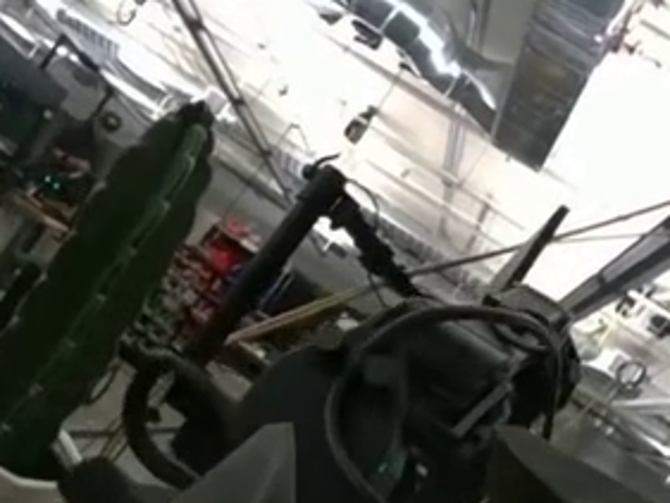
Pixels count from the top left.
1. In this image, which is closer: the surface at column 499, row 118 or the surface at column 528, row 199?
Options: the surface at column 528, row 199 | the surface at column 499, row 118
the surface at column 499, row 118
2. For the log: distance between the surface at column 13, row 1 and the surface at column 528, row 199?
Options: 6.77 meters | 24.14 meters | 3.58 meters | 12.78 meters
3.58 meters
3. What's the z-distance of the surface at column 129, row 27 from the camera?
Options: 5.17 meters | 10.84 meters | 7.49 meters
5.17 meters
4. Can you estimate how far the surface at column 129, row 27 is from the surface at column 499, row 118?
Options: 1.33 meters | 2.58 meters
2.58 meters
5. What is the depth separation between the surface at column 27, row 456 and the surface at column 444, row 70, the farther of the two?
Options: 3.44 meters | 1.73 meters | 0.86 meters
3.44 meters
